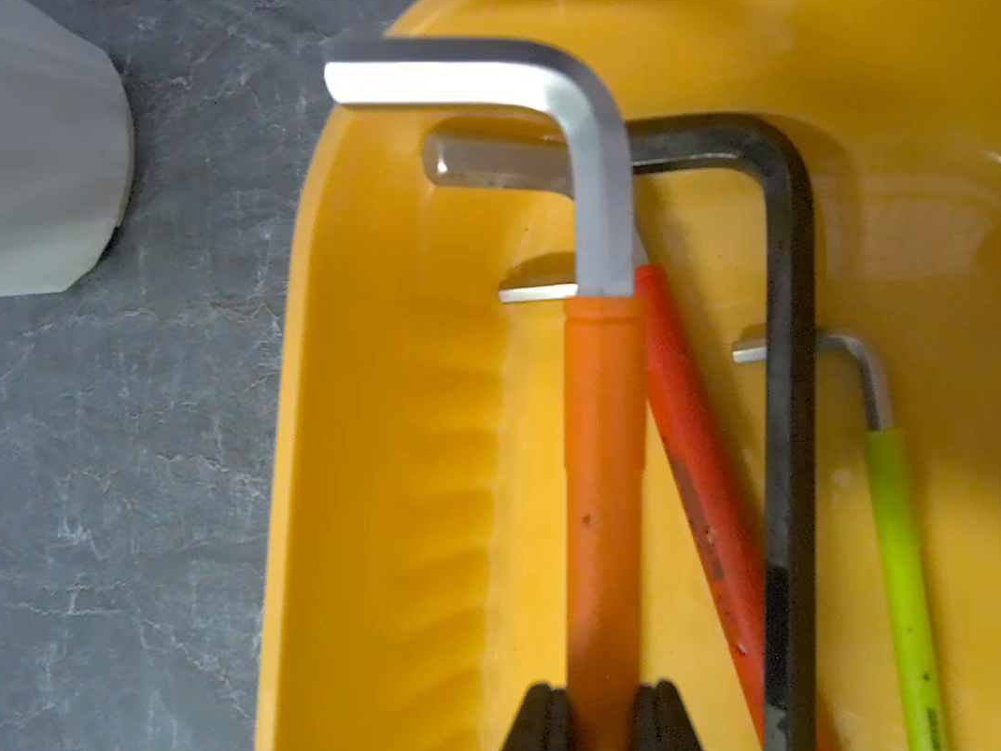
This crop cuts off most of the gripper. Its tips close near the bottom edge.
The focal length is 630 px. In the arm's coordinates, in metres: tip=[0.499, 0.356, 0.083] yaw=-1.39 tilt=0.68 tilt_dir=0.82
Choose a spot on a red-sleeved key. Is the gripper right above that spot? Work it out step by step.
Red-sleeved key: at (700, 500)
Where the gripper would land: (704, 616)
Offset right in the image ≈ 0.004 m
Offset up in the image ≈ 0.027 m
Image right, in the arm's axes = (cos(yaw), sin(yaw)) = (cos(-1.39), sin(-1.39)) = (0.180, -0.984)
Image up, in the arm's axes = (-sin(yaw), cos(yaw)) = (0.984, 0.180)
Move = offset right × image right + offset up × image up = 0.004 × (0.180, -0.984) + 0.027 × (0.984, 0.180) = (0.027, 0.001) m
Goal = tip + move = (0.499, 0.356) + (0.027, 0.001) = (0.526, 0.357) m
Length of the move = √(0.027² + 0.001²) = 0.027 m
Lined up (within 0.02 m)? 0.027 ≥ 0.02, so no
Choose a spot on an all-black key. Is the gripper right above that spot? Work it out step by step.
All-black key: at (789, 452)
Where the gripper would land: (704, 616)
Offset right in the image ≈ 0.024 m
Offset up in the image ≈ 0.038 m
Image right, in the arm's axes = (cos(yaw), sin(yaw)) = (cos(-1.39), sin(-1.39)) = (0.180, -0.984)
Image up, in the arm's axes = (-sin(yaw), cos(yaw)) = (0.984, 0.180)
Move = offset right × image right + offset up × image up = 0.024 × (0.180, -0.984) + 0.038 × (0.984, 0.180) = (0.042, -0.017) m
Goal = tip + move = (0.499, 0.356) + (0.042, -0.017) = (0.541, 0.339) m
Length of the move = √(0.042² + (-0.017)²) = 0.045 m
Lined up (within 0.02 m)? 0.045 ≥ 0.02, so no
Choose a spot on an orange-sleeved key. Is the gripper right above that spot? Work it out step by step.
Orange-sleeved key: at (605, 500)
Where the gripper would land: (704, 616)
Offset right in the image ≈ 0.009 m, after correcting for the viewing angle (in raw pixels, the point is left of the landing spot)
Offset up in the image ≈ 0.034 m
Image right, in the arm's axes = (cos(yaw), sin(yaw)) = (cos(-1.39), sin(-1.39)) = (0.180, -0.984)
Image up, in the arm's axes = (-sin(yaw), cos(yaw)) = (0.984, 0.180)
Move = offset right × image right + offset up × image up = 0.009 × (0.180, -0.984) + 0.034 × (0.984, 0.180) = (0.035, -0.003) m
Goal = tip + move = (0.499, 0.356) + (0.035, -0.003) = (0.534, 0.353) m
Length of the move = √(0.035² + (-0.003)²) = 0.035 m
Lined up (within 0.02 m)? 0.035 ≥ 0.02, so no
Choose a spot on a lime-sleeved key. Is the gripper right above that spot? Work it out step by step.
Lime-sleeved key: at (909, 599)
Where the gripper would land: (704, 616)
Offset right in the image ≈ 0.045 m
Offset up in the image ≈ 0.010 m
Image right, in the arm's axes = (cos(yaw), sin(yaw)) = (cos(-1.39), sin(-1.39)) = (0.180, -0.984)
Image up, in the arm's axes = (-sin(yaw), cos(yaw)) = (0.984, 0.180)
Move = offset right × image right + offset up × image up = 0.045 × (0.180, -0.984) + 0.010 × (0.984, 0.180) = (0.018, -0.042) m
Goal = tip + move = (0.499, 0.356) + (0.018, -0.042) = (0.517, 0.314) m
Length of the move = √(0.018² + (-0.042)²) = 0.046 m
Lined up (within 0.02 m)? 0.046 ≥ 0.02, so no
